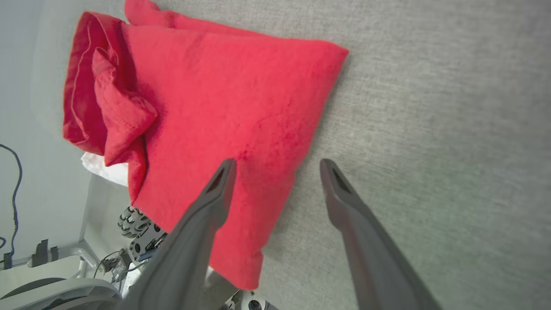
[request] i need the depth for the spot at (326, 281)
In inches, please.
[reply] 5.2 in.
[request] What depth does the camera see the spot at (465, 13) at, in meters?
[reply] 0.094 m.
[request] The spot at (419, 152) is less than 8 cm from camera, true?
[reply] No.
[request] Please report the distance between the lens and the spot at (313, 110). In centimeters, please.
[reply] 11.3 cm.
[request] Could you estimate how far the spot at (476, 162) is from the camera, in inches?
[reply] 3.7 in.
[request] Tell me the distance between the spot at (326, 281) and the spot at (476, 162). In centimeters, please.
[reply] 10.6 cm.
